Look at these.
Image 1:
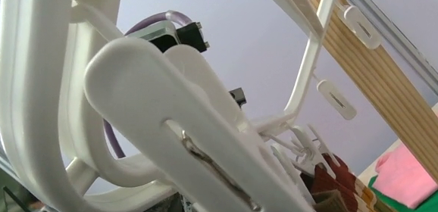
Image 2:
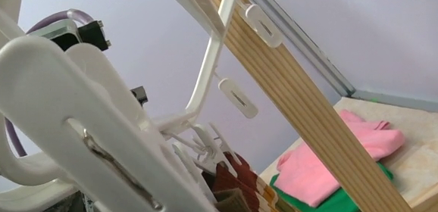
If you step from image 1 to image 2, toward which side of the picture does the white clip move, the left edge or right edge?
Left edge.
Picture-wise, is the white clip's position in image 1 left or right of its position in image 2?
Right.
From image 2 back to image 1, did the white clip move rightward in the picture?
Yes.
